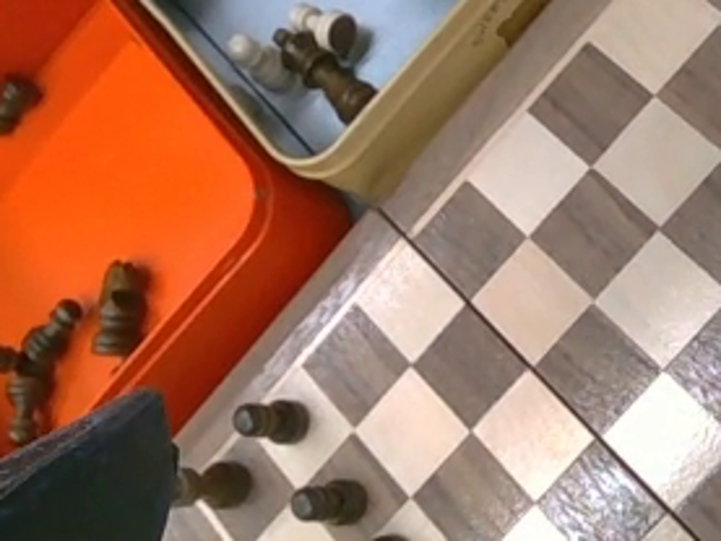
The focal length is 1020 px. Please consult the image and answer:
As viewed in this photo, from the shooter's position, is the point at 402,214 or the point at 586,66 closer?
the point at 586,66

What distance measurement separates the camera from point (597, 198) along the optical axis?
0.315 m

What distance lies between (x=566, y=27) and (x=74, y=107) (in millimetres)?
235

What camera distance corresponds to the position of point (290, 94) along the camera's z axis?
40.8 centimetres

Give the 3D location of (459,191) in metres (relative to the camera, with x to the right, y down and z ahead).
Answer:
(0.033, -0.026, 0.339)

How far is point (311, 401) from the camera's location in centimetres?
35.4

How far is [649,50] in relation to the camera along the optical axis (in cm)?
31.5

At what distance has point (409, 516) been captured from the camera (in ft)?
1.076

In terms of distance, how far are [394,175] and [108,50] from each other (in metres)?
0.172

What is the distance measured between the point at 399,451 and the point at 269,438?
0.045 m

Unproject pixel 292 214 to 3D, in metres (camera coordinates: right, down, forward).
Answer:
(-0.022, -0.019, 0.350)

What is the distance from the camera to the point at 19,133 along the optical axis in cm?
48.1

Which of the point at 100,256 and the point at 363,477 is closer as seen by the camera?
the point at 363,477

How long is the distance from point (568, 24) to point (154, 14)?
0.487 ft

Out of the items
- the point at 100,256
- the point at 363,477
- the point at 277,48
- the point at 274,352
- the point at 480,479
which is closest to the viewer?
the point at 480,479

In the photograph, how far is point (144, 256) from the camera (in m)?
0.432

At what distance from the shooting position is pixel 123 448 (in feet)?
0.436

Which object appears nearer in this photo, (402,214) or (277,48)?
(402,214)

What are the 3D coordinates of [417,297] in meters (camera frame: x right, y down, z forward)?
(0.020, 0.009, 0.340)

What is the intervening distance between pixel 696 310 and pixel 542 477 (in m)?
0.069

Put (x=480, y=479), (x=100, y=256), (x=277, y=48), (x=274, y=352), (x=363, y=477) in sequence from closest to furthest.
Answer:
(x=480, y=479)
(x=363, y=477)
(x=274, y=352)
(x=277, y=48)
(x=100, y=256)

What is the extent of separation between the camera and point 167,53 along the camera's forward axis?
37.8cm

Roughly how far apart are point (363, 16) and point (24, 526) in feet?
1.045
